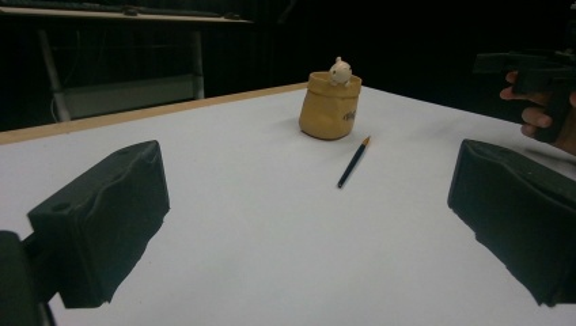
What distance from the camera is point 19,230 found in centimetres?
21.1

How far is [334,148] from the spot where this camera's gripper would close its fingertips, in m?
0.278

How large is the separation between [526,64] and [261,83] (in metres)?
2.612

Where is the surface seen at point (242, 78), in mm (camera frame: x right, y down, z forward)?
(-402, -767, 2675)

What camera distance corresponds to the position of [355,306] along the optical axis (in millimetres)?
177

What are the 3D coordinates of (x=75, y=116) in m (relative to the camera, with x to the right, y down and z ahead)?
(-1.113, -0.244, 1.536)

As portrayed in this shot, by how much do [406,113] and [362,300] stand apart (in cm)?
45.3

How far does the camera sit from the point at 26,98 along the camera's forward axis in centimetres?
152.9

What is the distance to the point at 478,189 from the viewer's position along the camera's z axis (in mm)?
80

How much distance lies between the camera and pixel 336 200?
27.7 centimetres

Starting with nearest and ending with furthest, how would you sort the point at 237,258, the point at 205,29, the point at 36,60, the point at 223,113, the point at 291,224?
the point at 237,258 → the point at 291,224 → the point at 223,113 → the point at 205,29 → the point at 36,60

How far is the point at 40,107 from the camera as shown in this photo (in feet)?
5.036

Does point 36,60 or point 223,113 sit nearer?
point 223,113

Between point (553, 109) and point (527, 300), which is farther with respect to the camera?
point (553, 109)

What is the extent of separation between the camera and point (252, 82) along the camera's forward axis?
276.3 cm

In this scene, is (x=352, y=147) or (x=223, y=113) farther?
(x=223, y=113)

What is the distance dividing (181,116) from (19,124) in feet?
5.792

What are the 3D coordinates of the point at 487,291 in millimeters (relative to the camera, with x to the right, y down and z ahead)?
(133, 86, 193)

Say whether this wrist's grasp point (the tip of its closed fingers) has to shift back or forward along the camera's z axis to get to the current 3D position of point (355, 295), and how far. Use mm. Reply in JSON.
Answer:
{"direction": "forward", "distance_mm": 72}

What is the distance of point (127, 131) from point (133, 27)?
877mm

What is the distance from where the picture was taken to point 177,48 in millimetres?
1965

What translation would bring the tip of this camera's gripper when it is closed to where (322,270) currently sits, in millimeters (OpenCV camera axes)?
(14, 67, 87)

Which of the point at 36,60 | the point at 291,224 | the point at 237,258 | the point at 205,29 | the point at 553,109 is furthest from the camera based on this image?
the point at 36,60

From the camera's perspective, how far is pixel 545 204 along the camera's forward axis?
65mm

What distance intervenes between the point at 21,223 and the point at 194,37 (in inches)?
68.32

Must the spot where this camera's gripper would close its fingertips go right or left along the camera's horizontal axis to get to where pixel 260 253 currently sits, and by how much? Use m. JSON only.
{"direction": "left", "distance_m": 0.030}

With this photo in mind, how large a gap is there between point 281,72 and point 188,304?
59.26 inches
